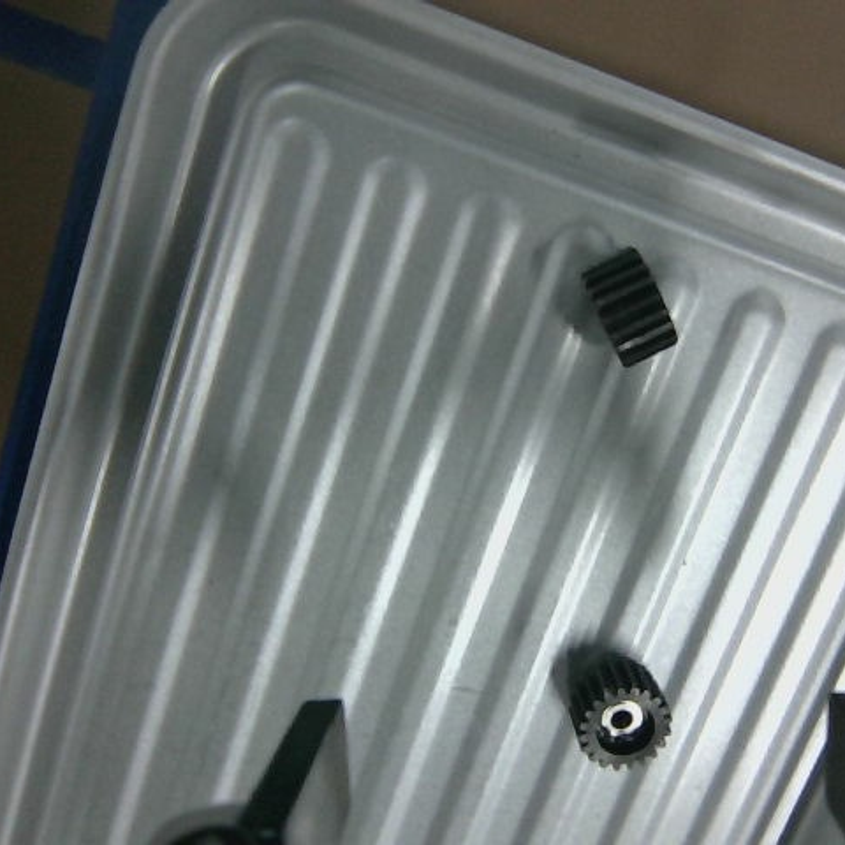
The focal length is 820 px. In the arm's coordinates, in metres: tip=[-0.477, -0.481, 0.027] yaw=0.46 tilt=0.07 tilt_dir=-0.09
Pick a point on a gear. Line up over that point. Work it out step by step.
Gear: pixel (620, 712)
Going straight down, the gripper lands at: (565, 655)
Gap right in the image ~ 0.012 m
Gap up in the image ~ -0.012 m
Image right, in the arm's axes = (cos(yaw), sin(yaw)) = (cos(0.46), sin(0.46)) = (0.896, 0.444)
Image up, in the arm's axes = (-sin(yaw), cos(yaw)) = (-0.444, 0.896)
Move = gap right * image right + gap up * image up = 0.012 * (0.896, 0.444) + (-0.012) * (-0.444, 0.896) = (0.016, -0.005) m
Goal = tip + move = (-0.477, -0.481) + (0.016, -0.005) = (-0.461, -0.486) m
Distance to move = sqrt(0.016**2 + (-0.005)**2) = 0.017 m
Lined up before the move (within 0.02 m)? 0.017 < 0.02, so yes
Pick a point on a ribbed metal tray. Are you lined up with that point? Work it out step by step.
Ribbed metal tray: pixel (354, 462)
Going straight down, the gripper lands at: (565, 655)
Gap right in the image ~ -0.045 m
Gap up in the image ~ 0.047 m
Image right, in the arm's axes = (cos(yaw), sin(yaw)) = (cos(0.46), sin(0.46)) = (0.896, 0.444)
Image up, in the arm's axes = (-sin(yaw), cos(yaw)) = (-0.444, 0.896)
Move = gap right * image right + gap up * image up = -0.045 * (0.896, 0.444) + 0.047 * (-0.444, 0.896) = (-0.061, 0.022) m
Goal = tip + move = (-0.477, -0.481) + (-0.061, 0.022) = (-0.538, -0.459) m
Distance to move = sqrt((-0.061)**2 + 0.022**2) = 0.065 m
Lined up (within 0.02 m)? 0.065 >= 0.02, so no
